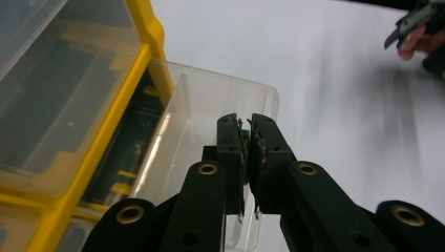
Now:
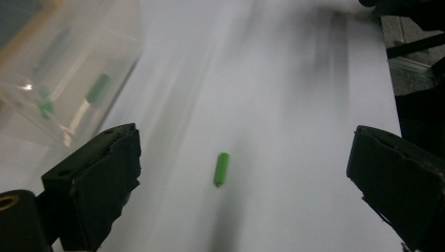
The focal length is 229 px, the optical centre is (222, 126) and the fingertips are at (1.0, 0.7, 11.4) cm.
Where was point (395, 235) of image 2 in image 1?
out of view
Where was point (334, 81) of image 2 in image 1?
[404, 147]
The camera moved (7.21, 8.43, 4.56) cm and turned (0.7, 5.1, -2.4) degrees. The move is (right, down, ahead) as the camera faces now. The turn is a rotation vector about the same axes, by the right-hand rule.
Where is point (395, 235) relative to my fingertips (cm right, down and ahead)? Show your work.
In image 1: out of view, so can't triangulate
Depth ≈ 17.5 cm
Right of the camera ≈ 13.4 cm
Down from the camera ≈ 8.5 cm
From the fingertips = (right, down, depth) − fingertips = (13.4, 8.5, 17.5) − (1.0, 0.7, 11.4) = (12.4, 7.8, 6.1) cm
Is that point where the fingertips would close? no
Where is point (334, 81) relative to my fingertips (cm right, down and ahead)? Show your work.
In image 1: (404, 147)
Lens distortion: small
With the camera's turn undone = (404, 147) rotated by (-0.7, -5.1, 2.4) degrees = (372, 155)
Parallax in y = 155 − 81 = 74 px
Pixels from centre = 155 − 126 = 29 px
Depth = (focal length × move down − pixels from centre × move ahead) ÷ parallax = (229 × 8.43 − 29 × 4.56) ÷ 74 = (1930.47 − 132.24) ÷ 74 = 1798.23 ÷ 74 = 24.3 cm
Right of the camera = (x − centre x) × depth ÷ focal length = (334 − 222) × 24.3 ÷ 229 = 11.9 cm
Down from the camera = (y − centre y) × depth ÷ focal length = (81 − 126) × 24.3 ÷ 229 = -4.8 cm
From the fingertips = (right, down, depth) − fingertips = (11.9, -4.8, 24.3) − (1.0, 0.7, 11.4) = (10.9, -5.5, 12.9) cm
Is that point where the fingertips would close? no
